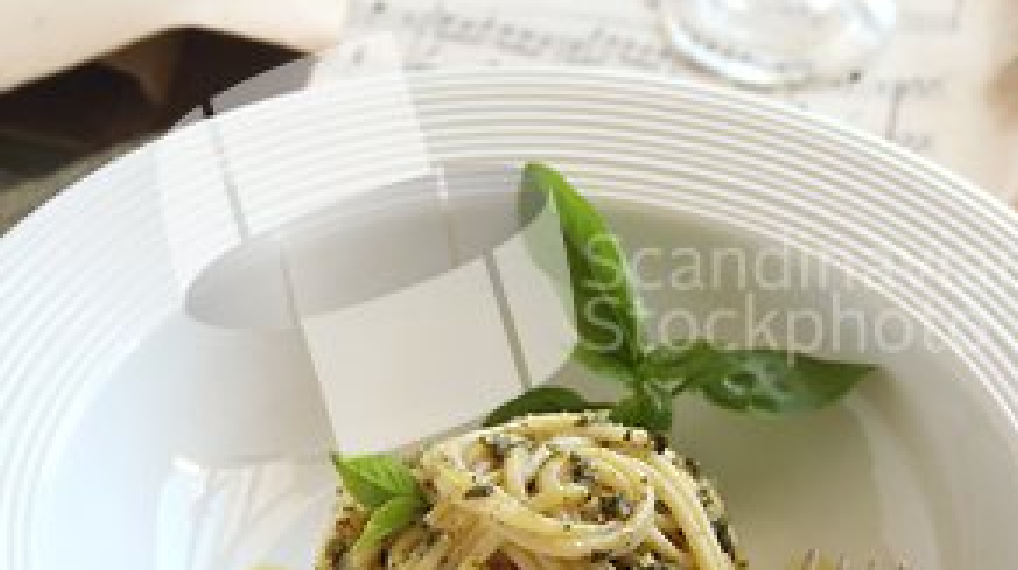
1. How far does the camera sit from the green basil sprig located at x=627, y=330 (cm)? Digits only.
50.4
